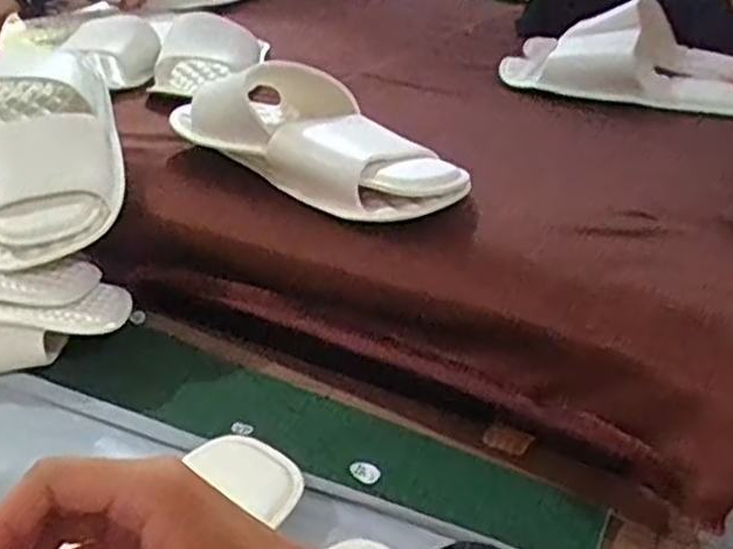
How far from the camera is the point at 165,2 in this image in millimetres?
1065

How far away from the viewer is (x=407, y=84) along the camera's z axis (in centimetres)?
82.8

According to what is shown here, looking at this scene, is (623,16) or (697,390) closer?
(697,390)

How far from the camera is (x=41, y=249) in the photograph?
1.717 feet

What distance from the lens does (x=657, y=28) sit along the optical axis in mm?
817

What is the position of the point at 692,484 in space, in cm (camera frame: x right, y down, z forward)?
(16.4, 10.6, 39.7)

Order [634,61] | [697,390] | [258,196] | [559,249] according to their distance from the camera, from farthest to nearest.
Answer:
[634,61] > [258,196] > [559,249] > [697,390]

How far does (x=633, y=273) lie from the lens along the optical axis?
0.462m

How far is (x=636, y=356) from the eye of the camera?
16.80 inches

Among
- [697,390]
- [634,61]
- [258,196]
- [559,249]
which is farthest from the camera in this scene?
[634,61]

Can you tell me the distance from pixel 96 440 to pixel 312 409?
13.5cm

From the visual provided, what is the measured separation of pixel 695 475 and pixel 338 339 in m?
0.220

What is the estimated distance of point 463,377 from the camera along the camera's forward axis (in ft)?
1.518

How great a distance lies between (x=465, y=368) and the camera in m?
0.466

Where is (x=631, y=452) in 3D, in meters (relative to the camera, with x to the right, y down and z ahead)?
(0.139, 0.093, 0.412)

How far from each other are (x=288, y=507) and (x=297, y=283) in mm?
152

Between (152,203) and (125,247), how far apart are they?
0.156ft

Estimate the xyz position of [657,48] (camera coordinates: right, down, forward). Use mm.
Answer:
(298, -232, 806)

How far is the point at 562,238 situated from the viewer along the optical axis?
1.597 feet

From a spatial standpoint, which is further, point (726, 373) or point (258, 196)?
point (258, 196)

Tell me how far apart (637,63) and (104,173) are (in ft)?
1.666

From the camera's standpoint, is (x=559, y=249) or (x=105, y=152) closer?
(x=559, y=249)

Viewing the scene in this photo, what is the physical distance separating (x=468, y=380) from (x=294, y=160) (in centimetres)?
18.9
